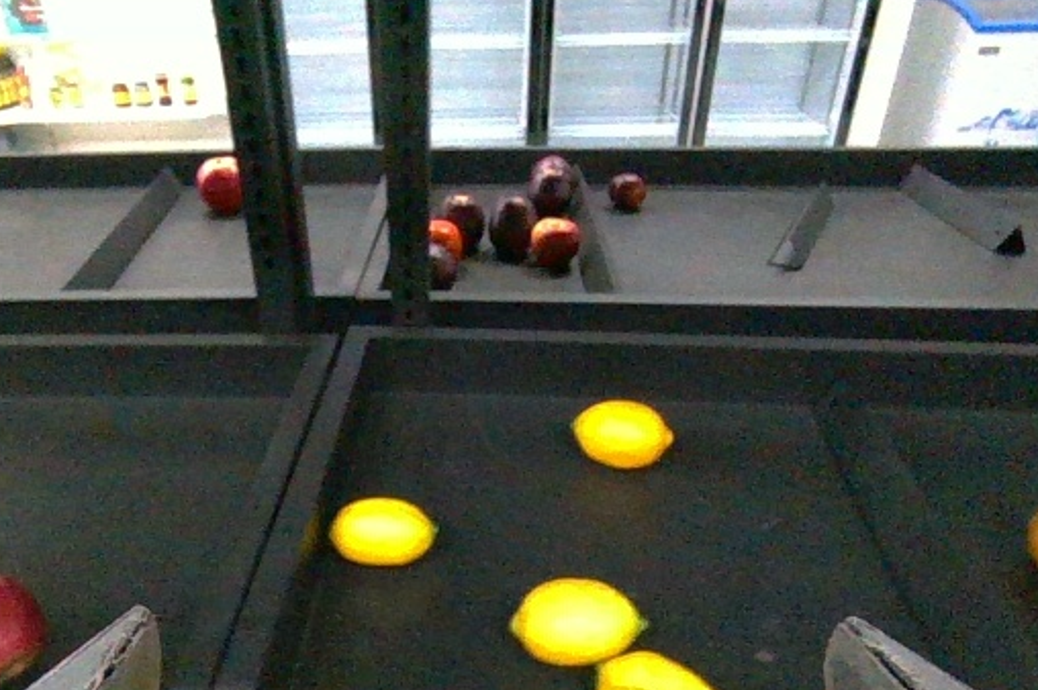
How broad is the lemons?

approx. 0.064 metres

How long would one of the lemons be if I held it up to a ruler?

approx. 0.098 metres

